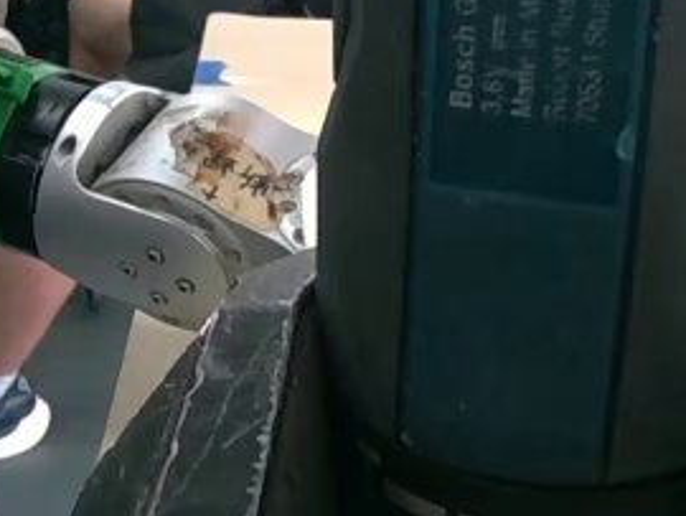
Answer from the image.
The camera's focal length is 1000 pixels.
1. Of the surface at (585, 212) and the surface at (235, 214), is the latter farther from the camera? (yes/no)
Yes
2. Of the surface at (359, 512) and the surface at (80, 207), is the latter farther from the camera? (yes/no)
Yes
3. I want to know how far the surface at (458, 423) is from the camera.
Relative to the camera, the surface at (458, 423) sits at a depth of 73 mm.
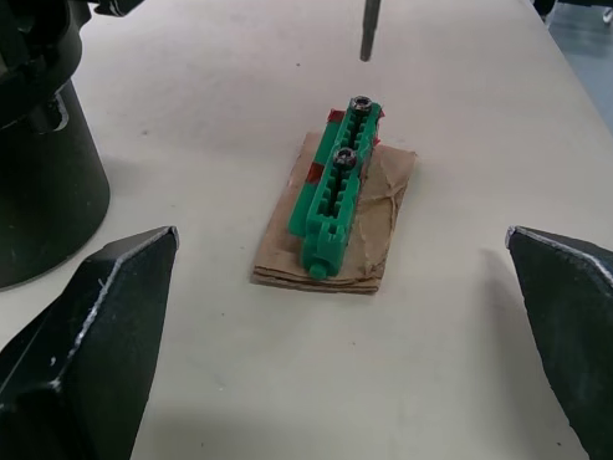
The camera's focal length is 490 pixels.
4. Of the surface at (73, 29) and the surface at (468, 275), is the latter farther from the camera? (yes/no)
Yes
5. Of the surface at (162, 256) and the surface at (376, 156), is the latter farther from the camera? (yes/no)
Yes
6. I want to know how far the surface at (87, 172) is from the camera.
Relative to the camera, the surface at (87, 172) sits at a depth of 108 mm.
